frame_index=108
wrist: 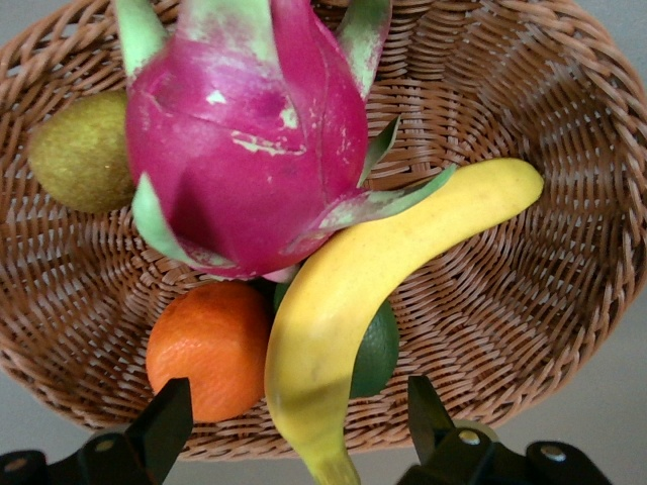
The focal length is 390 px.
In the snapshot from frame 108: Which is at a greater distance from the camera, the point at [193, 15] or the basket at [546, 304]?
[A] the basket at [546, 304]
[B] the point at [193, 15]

A

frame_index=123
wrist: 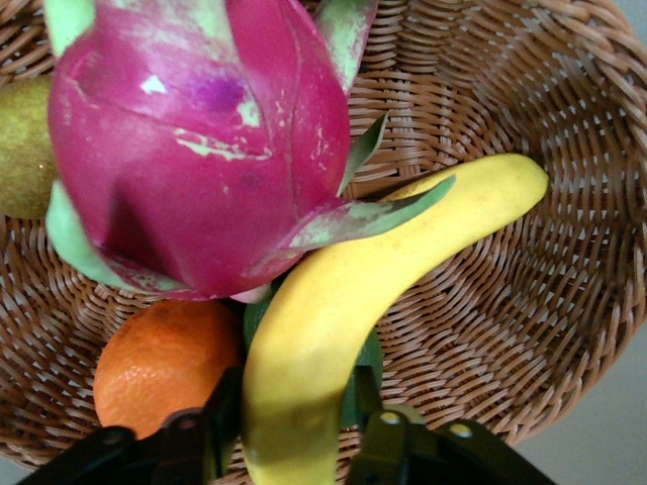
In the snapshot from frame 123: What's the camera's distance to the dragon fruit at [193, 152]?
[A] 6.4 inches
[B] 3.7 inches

B

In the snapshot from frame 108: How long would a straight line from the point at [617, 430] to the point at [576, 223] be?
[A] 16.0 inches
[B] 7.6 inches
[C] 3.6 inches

B

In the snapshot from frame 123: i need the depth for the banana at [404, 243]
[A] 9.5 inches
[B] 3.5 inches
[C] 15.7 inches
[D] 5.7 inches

D

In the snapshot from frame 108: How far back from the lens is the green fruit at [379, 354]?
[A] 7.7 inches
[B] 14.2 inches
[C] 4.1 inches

A

